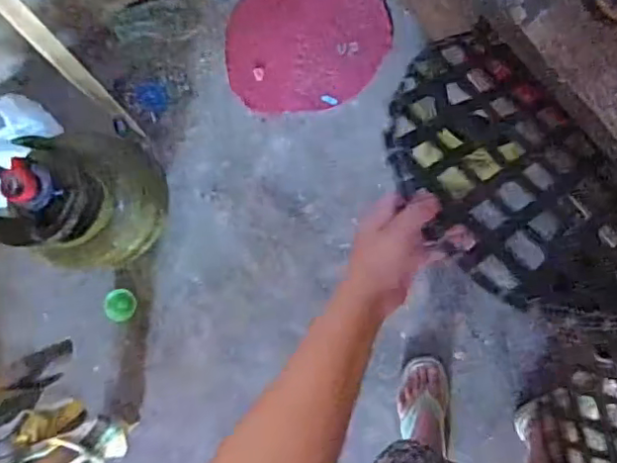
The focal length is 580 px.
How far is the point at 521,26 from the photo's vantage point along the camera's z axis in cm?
46.0

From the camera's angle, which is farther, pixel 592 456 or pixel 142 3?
pixel 142 3

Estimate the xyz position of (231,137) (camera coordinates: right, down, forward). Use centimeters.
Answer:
(-15.4, -20.5, 127.2)

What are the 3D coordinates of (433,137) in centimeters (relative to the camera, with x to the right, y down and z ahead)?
(12.1, -9.1, 53.9)

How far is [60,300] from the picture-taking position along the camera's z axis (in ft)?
4.75

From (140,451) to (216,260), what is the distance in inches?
15.98

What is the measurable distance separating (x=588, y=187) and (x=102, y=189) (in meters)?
0.82

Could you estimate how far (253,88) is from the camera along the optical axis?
1283mm

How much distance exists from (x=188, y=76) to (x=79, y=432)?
71.6cm

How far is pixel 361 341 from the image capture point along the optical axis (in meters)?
0.46

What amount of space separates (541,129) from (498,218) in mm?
137

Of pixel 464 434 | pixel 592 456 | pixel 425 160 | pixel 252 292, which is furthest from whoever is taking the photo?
pixel 252 292

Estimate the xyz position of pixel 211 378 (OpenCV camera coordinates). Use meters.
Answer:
(-0.187, 0.297, 1.273)

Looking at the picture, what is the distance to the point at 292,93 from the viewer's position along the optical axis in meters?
1.27

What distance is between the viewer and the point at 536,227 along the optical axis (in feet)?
1.70

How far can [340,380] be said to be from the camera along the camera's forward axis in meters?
0.45

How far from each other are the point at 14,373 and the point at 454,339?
0.77m

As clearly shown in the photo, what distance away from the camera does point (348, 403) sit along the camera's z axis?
0.44 metres

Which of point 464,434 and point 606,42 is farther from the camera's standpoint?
point 464,434

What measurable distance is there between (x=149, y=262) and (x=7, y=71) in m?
0.47

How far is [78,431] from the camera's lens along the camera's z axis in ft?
3.44

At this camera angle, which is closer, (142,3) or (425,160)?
(425,160)

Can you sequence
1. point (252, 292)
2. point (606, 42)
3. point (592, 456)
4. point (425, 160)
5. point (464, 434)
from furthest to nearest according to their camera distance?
point (252, 292), point (464, 434), point (592, 456), point (425, 160), point (606, 42)
